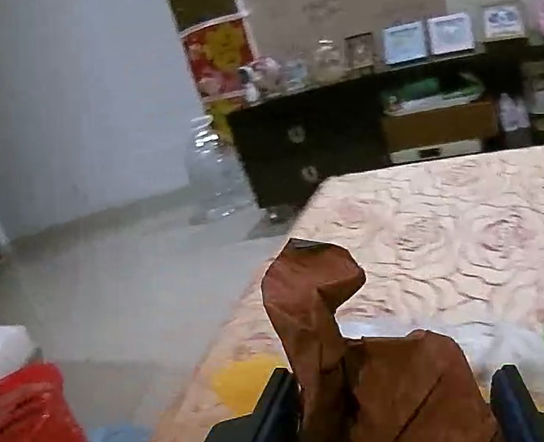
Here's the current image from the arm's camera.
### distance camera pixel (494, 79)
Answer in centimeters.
approx. 135 centimeters

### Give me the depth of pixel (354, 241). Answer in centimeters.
approx. 53 centimeters

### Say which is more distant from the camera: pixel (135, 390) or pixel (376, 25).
pixel (376, 25)

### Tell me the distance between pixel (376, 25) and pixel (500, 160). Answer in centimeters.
approx. 129 centimeters

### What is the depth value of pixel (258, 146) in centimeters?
approx. 162 centimeters

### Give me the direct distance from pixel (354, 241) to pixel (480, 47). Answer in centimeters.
approx. 101 centimeters

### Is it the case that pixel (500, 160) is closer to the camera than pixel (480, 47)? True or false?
true

